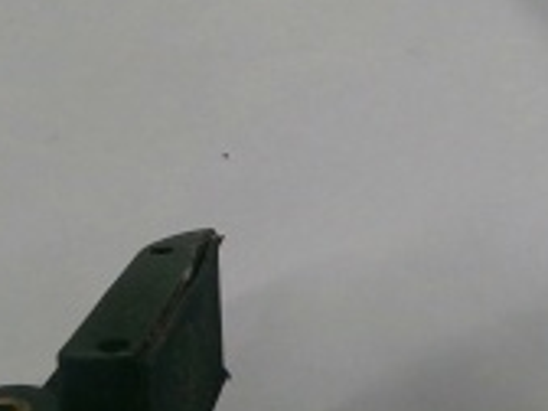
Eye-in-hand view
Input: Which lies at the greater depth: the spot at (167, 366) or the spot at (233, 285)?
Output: the spot at (233, 285)
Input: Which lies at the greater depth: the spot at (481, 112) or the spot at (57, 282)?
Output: the spot at (481, 112)
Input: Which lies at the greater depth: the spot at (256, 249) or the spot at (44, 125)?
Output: the spot at (44, 125)
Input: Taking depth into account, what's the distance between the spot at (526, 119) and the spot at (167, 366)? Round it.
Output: approx. 12 centimetres
